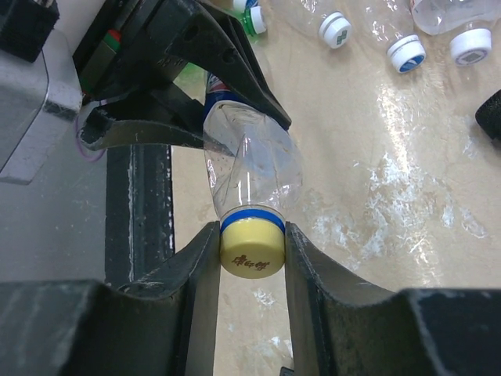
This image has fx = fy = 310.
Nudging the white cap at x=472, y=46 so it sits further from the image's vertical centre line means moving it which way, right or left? Right
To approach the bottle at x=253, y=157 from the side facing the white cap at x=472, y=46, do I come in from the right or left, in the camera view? Right
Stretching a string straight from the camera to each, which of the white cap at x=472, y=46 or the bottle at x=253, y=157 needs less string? The bottle
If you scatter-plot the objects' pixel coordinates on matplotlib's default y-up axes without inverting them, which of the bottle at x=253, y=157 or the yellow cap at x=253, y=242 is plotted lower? The bottle
